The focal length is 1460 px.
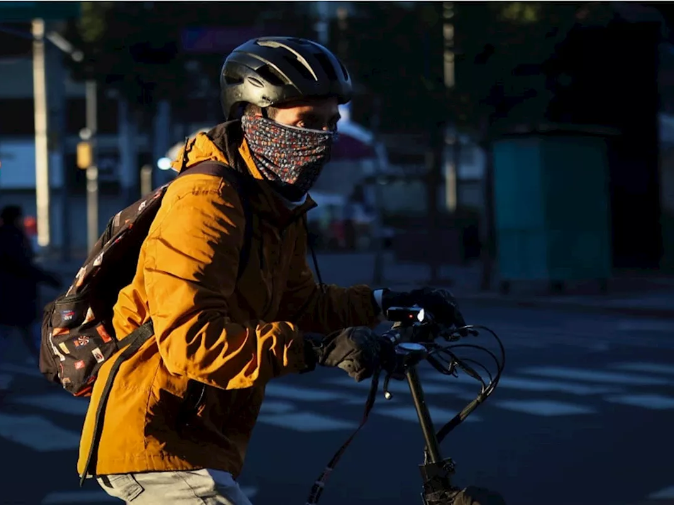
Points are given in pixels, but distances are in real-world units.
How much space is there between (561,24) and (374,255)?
51.8 feet

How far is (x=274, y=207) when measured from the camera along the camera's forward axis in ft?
10.2

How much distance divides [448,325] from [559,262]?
18433 millimetres

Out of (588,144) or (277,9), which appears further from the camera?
(277,9)

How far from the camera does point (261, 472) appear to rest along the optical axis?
7.78 meters

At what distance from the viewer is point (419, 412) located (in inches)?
125

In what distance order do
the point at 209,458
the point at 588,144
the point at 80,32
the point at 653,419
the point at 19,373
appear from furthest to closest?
the point at 80,32 > the point at 588,144 > the point at 19,373 > the point at 653,419 > the point at 209,458

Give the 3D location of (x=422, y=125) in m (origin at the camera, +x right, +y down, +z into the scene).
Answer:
(1.41, -2.10, 24.17)

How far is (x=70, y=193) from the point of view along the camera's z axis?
6275 cm

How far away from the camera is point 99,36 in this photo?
3571 centimetres

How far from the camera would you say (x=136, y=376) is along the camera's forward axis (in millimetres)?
2999

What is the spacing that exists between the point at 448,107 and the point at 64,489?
16920 mm

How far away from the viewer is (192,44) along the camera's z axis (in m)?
37.1

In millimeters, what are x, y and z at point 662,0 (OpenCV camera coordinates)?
(4927, -3822, 22142)

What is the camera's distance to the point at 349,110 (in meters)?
46.6

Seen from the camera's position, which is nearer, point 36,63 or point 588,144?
point 588,144

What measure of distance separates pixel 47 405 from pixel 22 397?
2.28ft

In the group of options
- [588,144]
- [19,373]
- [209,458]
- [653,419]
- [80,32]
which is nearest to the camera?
[209,458]

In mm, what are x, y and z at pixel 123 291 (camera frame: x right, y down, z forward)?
(-449, 83, 3079)

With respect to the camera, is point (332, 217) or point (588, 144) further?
point (332, 217)

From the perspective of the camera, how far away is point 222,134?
3.19 metres

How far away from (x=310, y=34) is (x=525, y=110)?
861 cm

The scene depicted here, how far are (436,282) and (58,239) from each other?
118 ft
